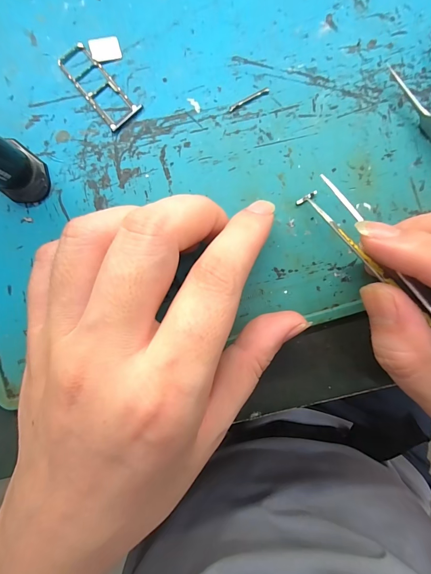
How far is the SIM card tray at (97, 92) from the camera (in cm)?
13.0
